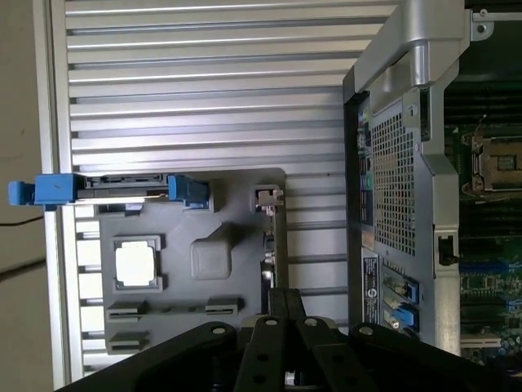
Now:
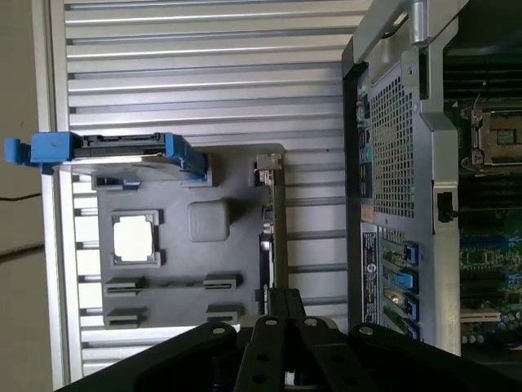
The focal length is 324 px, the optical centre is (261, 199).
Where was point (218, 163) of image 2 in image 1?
[219, 188]
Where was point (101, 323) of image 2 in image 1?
[103, 347]
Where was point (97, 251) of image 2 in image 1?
[99, 275]
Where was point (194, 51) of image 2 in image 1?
[195, 76]
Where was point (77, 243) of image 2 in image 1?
[79, 267]
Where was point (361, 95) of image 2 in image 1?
[362, 123]
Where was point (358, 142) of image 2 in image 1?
[359, 168]
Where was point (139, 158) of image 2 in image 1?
[142, 199]
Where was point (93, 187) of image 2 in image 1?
[95, 215]
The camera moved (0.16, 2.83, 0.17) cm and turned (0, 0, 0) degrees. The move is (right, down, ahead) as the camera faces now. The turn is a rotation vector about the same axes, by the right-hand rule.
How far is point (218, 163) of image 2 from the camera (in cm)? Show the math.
Same point in image 1: (219, 188)
Lens distortion: small
Corrected for the turn = (219, 188) rotated by (0, 0, 0) degrees = (219, 188)
Disparity in y = 188 - 163 = 25 px
Pixels from centre = 188 - 199 = -11 px
Depth = (focal length * move down - pixels from centre * move ahead) / disparity = (324 * 2.83 - (-11) * 0.17) / 25 = (916.92 - (-1.87)) / 25 = 918.79 / 25 = 36.8 cm
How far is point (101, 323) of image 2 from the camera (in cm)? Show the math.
Same point in image 1: (103, 347)
Lens distortion: small
Corrected for the turn = (103, 347) rotated by (0, 0, 0) degrees = (103, 347)
Disparity in y = 347 - 323 = 24 px
Pixels from centre = 347 - 199 = 148 px
Depth = (focal length * move down - pixels from centre * move ahead) / disparity = (324 * 2.83 - 148 * 0.17) / 24 = (916.92 - 25.16) / 24 = 891.76 / 24 = 37.2 cm
